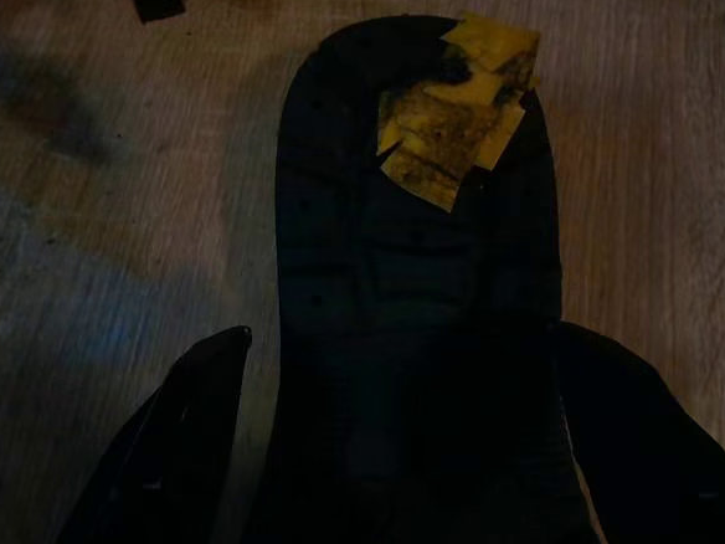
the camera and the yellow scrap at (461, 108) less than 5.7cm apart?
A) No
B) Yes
A
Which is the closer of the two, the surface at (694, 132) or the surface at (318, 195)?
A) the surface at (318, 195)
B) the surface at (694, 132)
A
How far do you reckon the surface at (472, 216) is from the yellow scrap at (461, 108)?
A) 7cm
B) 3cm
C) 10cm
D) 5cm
B
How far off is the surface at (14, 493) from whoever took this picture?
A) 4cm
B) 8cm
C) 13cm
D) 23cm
C
